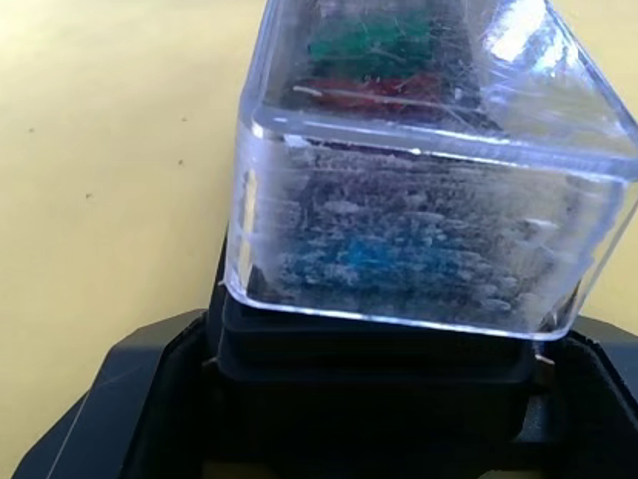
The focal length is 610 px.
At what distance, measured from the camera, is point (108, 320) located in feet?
0.36

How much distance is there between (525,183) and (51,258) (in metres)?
0.10

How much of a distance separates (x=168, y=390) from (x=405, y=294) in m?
0.03

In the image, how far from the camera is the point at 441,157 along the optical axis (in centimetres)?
5.7

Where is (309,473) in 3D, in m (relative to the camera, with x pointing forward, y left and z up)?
(0.072, 0.001, -0.029)

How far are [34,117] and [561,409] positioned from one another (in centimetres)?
14.9

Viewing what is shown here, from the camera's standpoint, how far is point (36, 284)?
0.388 ft

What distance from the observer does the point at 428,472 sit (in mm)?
72

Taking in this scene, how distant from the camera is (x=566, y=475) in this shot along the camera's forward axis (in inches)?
2.96

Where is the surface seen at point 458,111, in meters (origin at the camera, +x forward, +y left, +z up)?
(0.062, -0.014, 0.013)

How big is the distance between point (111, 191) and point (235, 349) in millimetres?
83

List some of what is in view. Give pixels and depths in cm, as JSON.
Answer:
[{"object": "small black fuse box", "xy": [375, 418], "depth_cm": 7.1}]

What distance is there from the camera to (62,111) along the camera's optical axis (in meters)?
0.16

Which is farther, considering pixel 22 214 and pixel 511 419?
pixel 22 214

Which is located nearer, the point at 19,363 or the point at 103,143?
the point at 19,363

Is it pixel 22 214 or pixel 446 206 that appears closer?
pixel 446 206

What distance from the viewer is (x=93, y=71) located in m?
0.18

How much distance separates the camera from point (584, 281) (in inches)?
2.49
